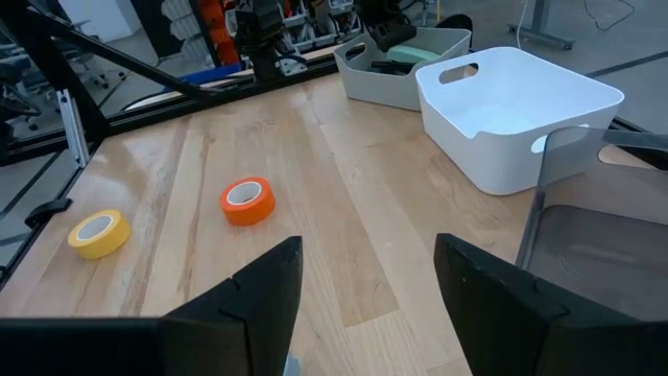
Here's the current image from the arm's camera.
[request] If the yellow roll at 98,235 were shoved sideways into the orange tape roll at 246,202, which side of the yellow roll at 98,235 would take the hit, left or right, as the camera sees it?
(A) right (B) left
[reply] A
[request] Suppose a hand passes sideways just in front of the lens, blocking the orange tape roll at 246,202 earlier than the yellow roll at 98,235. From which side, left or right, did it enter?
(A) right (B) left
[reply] A
